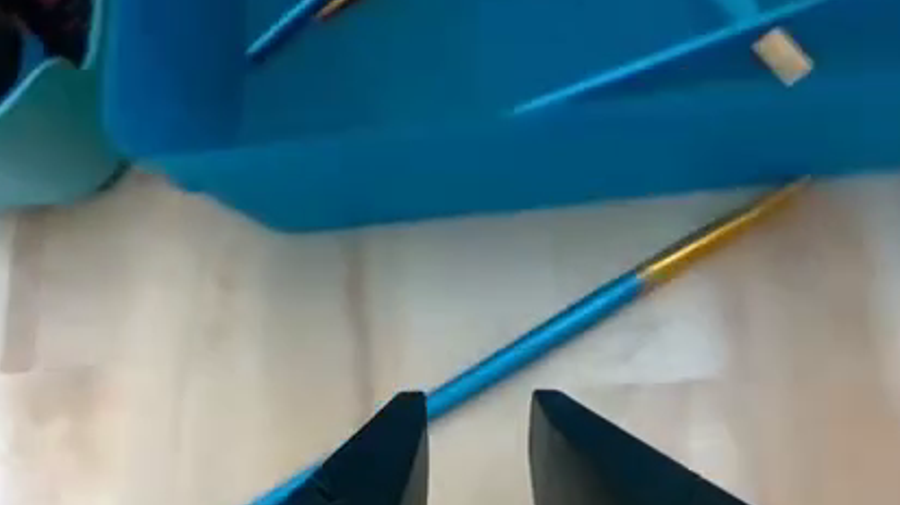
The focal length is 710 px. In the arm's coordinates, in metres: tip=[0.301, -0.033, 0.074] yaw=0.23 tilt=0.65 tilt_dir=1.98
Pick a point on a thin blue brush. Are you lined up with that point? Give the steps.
Thin blue brush: at (587, 310)
Going straight down, the gripper lands at: (498, 454)
Offset right in the picture ≈ 0.026 m
Offset up in the picture ≈ 0.039 m
Picture right, in the arm's axes = (cos(yaw), sin(yaw)) = (cos(0.23), sin(0.23)) = (0.974, 0.228)
Picture up, in the arm's axes = (-sin(yaw), cos(yaw)) = (-0.228, 0.974)
Move = offset right × picture right + offset up × picture up = 0.026 × (0.974, 0.228) + 0.039 × (-0.228, 0.974) = (0.016, 0.044) m
Goal = tip + move = (0.301, -0.033) + (0.016, 0.044) = (0.317, 0.011) m
Length of the move = √(0.016² + 0.044²) = 0.047 m
Lined up (within 0.02 m)? 0.047 ≥ 0.02, so no
